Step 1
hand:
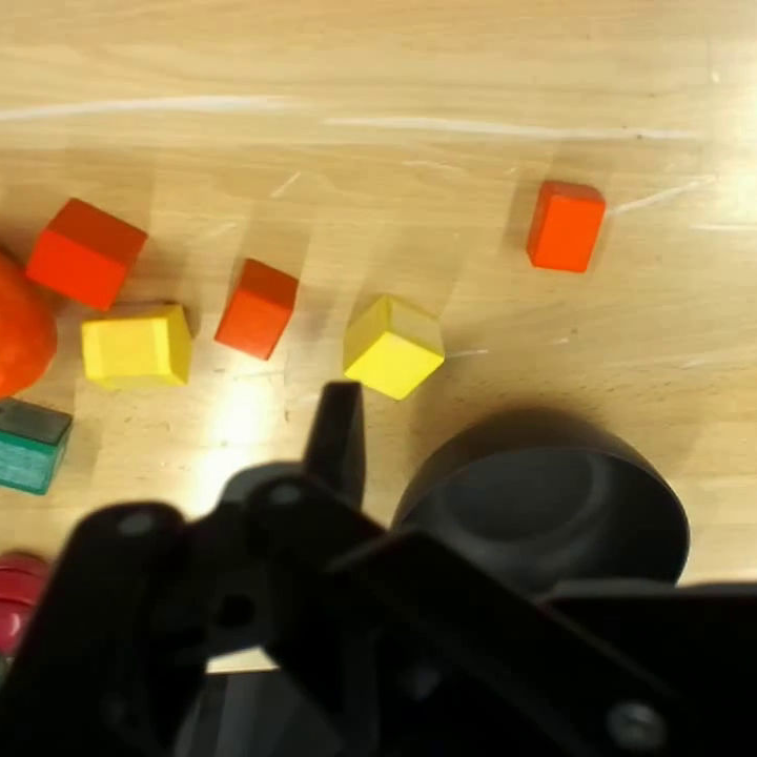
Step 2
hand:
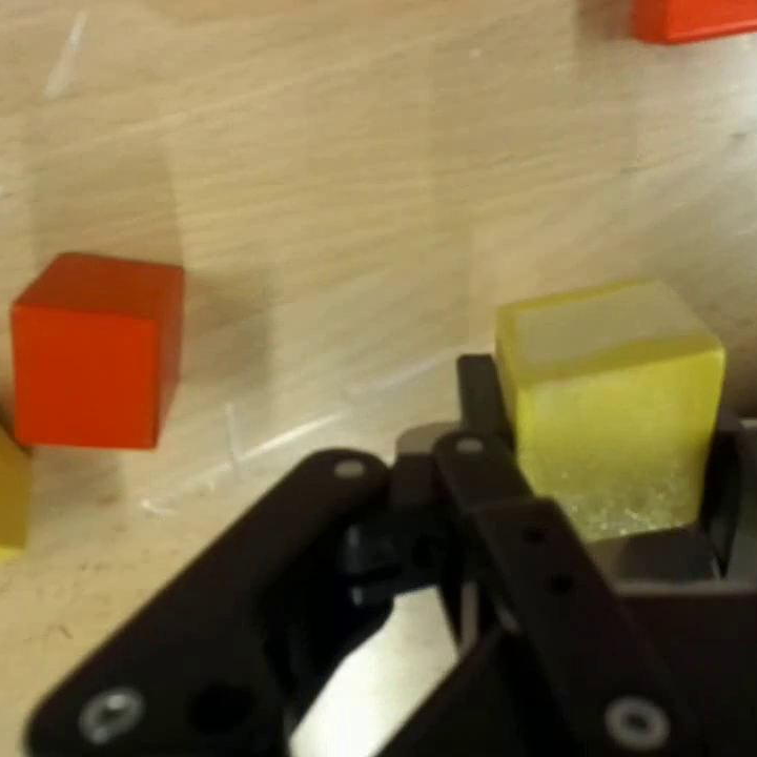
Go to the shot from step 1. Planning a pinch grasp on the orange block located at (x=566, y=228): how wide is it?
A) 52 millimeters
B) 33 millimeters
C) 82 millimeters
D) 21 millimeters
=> B
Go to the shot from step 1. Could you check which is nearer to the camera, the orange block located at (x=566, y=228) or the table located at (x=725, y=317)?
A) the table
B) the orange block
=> B
